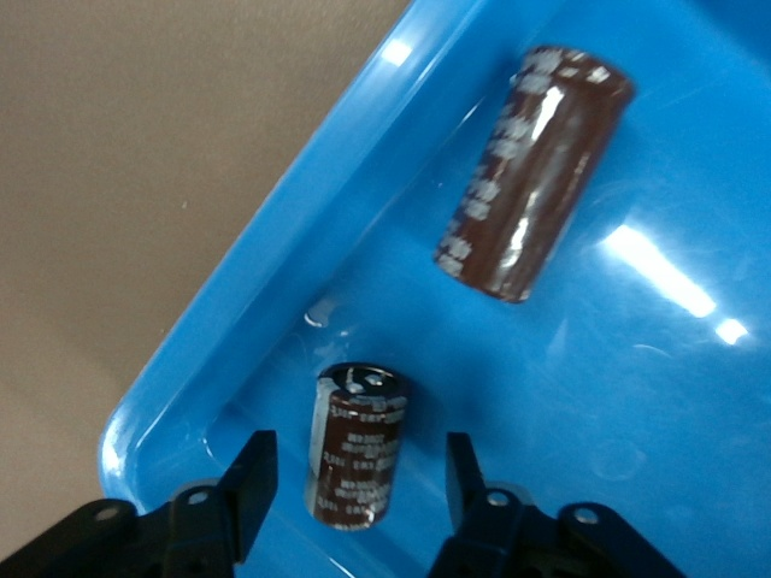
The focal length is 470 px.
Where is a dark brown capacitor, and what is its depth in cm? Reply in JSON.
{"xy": [569, 96], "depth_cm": 10.8}
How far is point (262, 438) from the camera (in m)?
0.150
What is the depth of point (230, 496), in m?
0.120
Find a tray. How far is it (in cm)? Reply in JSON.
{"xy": [617, 390], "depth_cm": 14.9}
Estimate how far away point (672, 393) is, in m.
0.146
